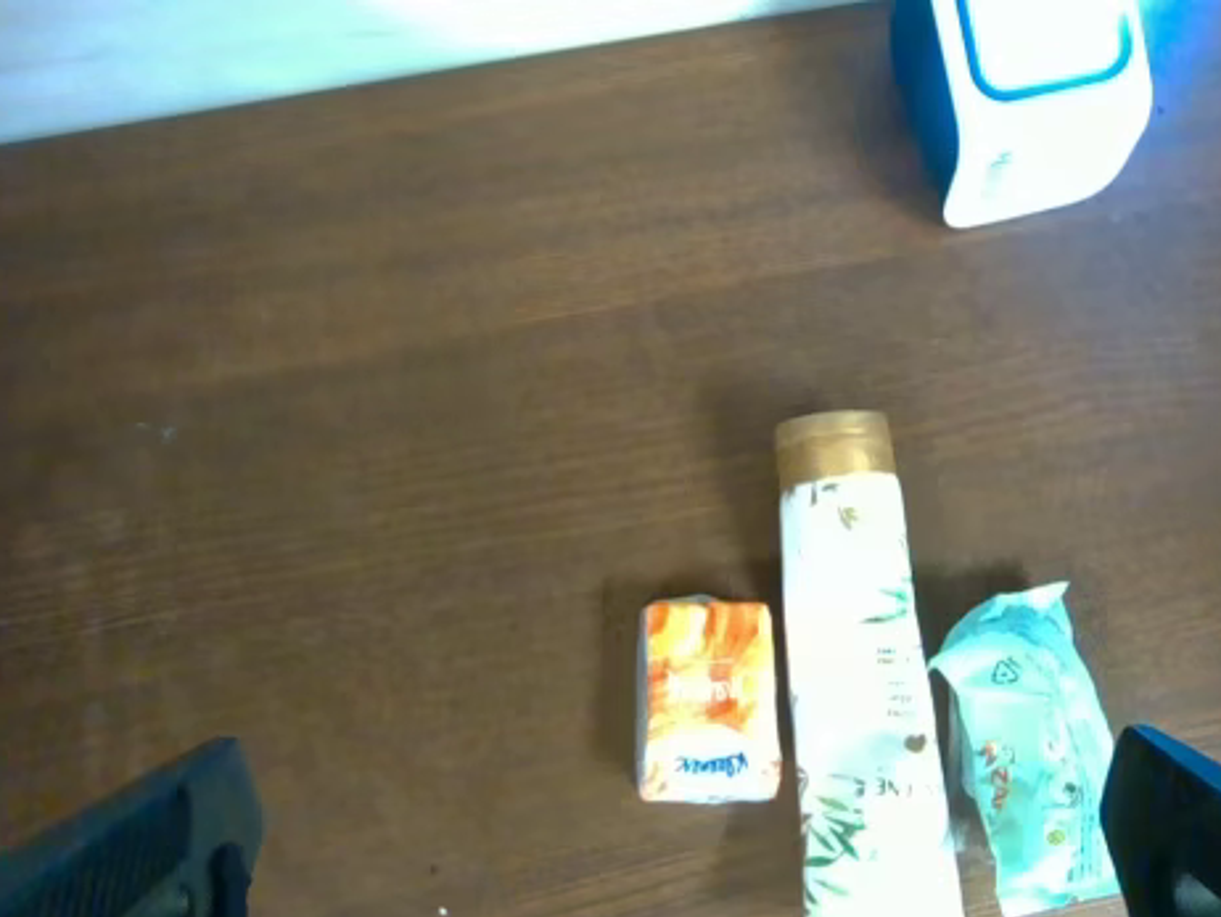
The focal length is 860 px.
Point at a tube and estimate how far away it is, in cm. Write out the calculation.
Pixel: (881, 876)
Endpoints: (791, 688), (925, 679)
Apparent size = sqrt((925 - 791)**2 + (688 - 679)**2) = 134 px
Real size ~ 5.1 cm
Distance from the camera = focal length * real size / apparent size = 860 * 5.1 / 134 = 32.7 cm
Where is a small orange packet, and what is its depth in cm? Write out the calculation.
Pixel: (712, 757)
Endpoints: (709, 598), (709, 802)
Apparent size = 802 - 598 = 204 px
Real size ~ 7.8 cm
Distance from the camera = focal length * real size / apparent size = 860 * 7.8 / 204 = 32.9 cm
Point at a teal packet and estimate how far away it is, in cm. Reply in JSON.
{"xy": [1029, 738], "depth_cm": 31.3}
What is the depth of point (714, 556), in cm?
37.8
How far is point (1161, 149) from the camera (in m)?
0.435
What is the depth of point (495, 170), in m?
0.427
